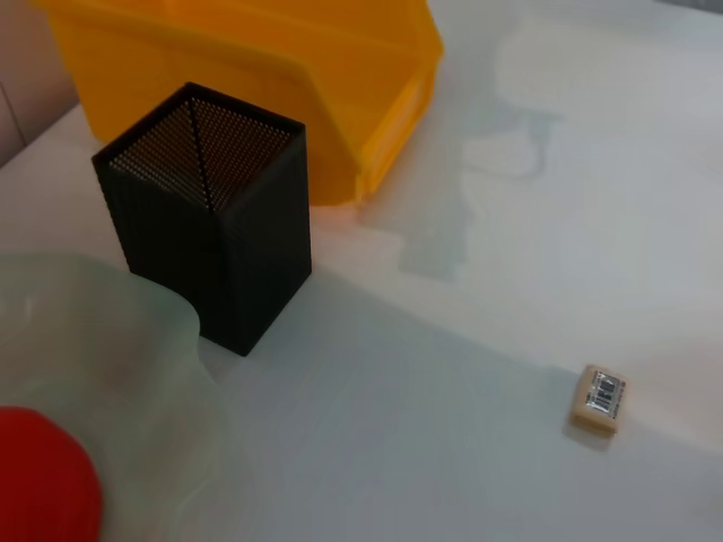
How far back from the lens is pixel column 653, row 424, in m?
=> About 0.360 metres.
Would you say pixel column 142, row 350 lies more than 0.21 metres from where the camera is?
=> Yes
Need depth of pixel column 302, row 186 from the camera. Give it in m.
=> Estimated at 0.348 metres.
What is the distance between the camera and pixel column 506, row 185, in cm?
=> Its depth is about 48.6 centimetres.
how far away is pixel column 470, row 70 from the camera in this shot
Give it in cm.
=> The depth is 58.6 centimetres.
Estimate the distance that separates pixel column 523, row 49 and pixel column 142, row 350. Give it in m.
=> Roughly 0.433 metres in a straight line.
